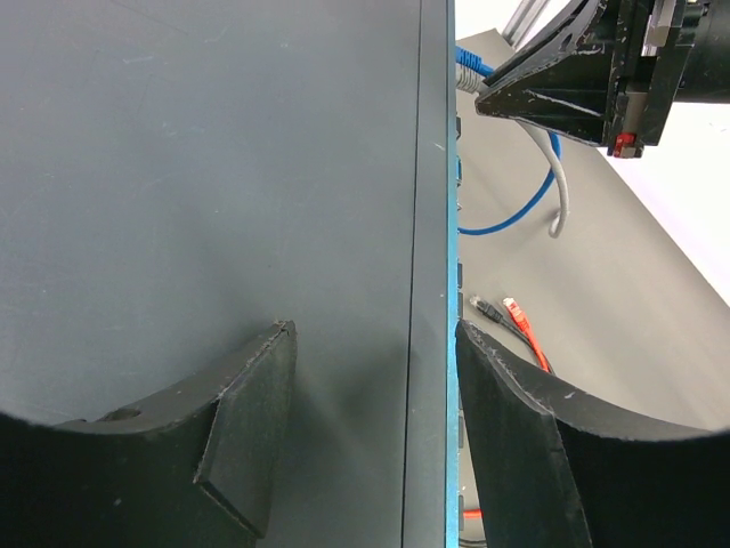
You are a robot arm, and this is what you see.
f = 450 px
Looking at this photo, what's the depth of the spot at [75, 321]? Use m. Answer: 0.13 metres
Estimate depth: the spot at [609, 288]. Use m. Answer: 0.60 metres
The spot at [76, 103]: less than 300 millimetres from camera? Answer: yep
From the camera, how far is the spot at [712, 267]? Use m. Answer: 0.67 metres
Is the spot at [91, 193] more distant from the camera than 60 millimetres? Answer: yep
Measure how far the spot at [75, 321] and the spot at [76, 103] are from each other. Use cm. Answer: 8 centimetres
